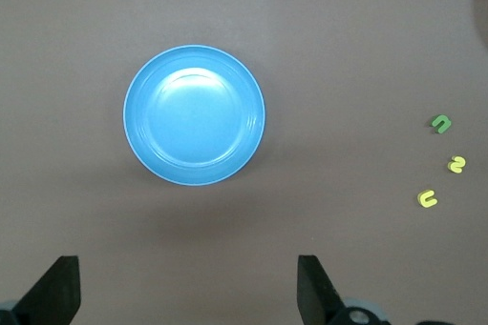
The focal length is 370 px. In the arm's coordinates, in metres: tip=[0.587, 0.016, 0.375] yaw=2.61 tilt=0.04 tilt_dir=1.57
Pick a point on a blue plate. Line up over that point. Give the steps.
Blue plate: at (194, 110)
Where the gripper would land: (201, 136)
Offset right in the image ≈ -0.009 m
Offset up in the image ≈ 0.037 m
Image right, in the arm's axes = (cos(yaw), sin(yaw)) = (cos(2.61), sin(2.61)) = (-0.862, 0.507)
Image up, in the arm's axes = (-sin(yaw), cos(yaw)) = (-0.507, -0.862)
Move = offset right · image right + offset up · image up = -0.009 · (-0.862, 0.507) + 0.037 · (-0.507, -0.862) = (-0.011, -0.036) m
Target = tip + move = (0.587, 0.016) + (-0.011, -0.036) = (0.576, -0.020) m
Length of the move = √((-0.011)² + (-0.036)²) = 0.038 m
Already lined up (within 0.02 m)? 0.038 ≥ 0.02, so no
